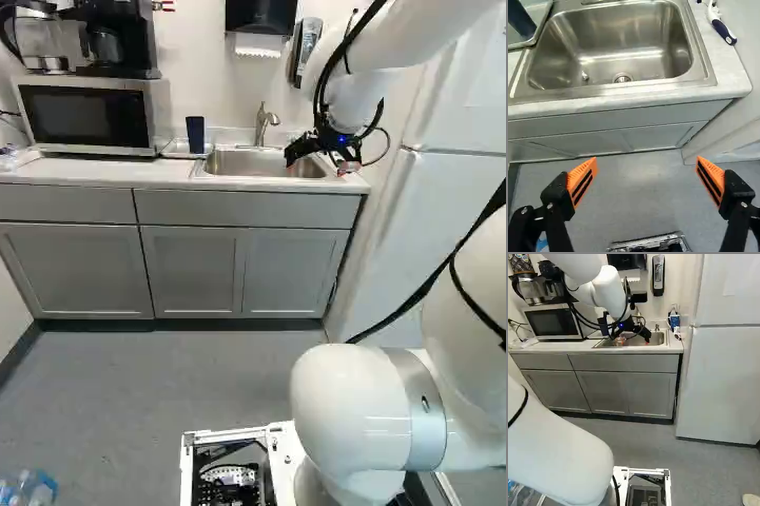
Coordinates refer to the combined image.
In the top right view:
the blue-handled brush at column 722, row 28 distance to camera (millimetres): 386
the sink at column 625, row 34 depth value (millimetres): 620
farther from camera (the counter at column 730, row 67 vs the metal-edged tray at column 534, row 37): metal-edged tray
